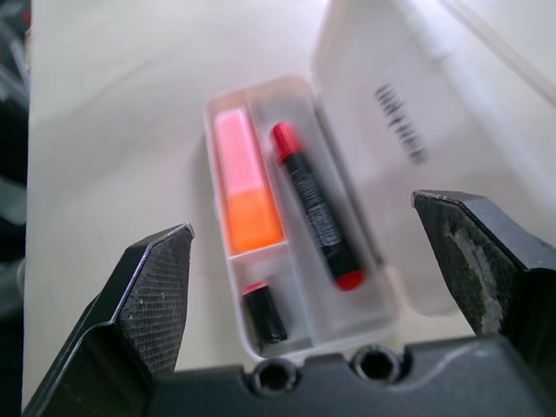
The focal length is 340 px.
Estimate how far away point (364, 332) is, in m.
0.189
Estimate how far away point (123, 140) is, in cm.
27.1
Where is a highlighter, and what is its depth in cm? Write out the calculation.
Pixel: (252, 213)
Opposite edges: (222, 185), (265, 174)
Span in pixels = √((265 - 222)² + (185 - 174)²) = 44 px
Actual span ≈ 2.9 cm
Depth = focal length × actual span / span in pixels = 340 × 2.9 / 44 = 22.4 cm
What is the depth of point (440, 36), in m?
0.149
